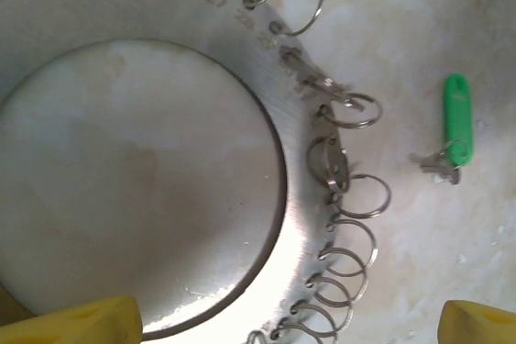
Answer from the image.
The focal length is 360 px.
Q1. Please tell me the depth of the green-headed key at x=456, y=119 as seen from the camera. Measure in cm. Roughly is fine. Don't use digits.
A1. nineteen centimetres

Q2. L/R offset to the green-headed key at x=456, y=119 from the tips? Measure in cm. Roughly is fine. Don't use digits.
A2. right nine centimetres

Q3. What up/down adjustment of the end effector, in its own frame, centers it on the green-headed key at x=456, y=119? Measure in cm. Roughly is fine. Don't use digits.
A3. up two centimetres

